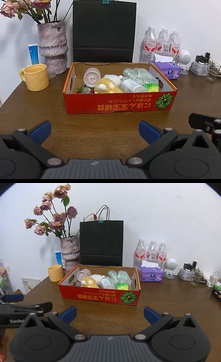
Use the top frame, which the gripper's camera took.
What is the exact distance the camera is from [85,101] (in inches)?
14.11

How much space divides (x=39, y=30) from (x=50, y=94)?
28.2 cm

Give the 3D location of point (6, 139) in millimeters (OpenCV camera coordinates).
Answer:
(-71, 36, 71)

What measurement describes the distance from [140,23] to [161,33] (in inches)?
4.78

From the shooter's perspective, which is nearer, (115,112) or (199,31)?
(115,112)

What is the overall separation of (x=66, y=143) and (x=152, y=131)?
0.239 metres

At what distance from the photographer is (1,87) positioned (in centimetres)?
71.2

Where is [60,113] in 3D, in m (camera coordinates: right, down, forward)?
(-0.142, 0.072, 0.375)

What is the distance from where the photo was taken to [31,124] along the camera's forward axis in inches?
12.83

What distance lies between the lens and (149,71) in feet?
1.897

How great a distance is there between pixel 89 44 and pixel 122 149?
420 mm

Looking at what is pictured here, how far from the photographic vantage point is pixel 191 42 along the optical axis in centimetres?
70.1

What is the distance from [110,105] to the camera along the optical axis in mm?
376

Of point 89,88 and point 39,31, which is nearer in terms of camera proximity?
point 89,88

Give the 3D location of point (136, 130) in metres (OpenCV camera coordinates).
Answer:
(0.067, 0.106, 0.341)

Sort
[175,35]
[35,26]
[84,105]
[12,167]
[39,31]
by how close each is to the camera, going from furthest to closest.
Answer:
[175,35]
[35,26]
[39,31]
[84,105]
[12,167]

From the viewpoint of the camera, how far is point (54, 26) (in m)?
0.484

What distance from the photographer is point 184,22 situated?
638mm

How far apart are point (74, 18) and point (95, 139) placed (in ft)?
1.473

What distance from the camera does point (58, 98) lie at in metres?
0.440

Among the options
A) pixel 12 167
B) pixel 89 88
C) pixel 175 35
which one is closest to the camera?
pixel 12 167

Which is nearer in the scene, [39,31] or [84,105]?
[84,105]

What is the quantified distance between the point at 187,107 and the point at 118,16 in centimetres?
43.4
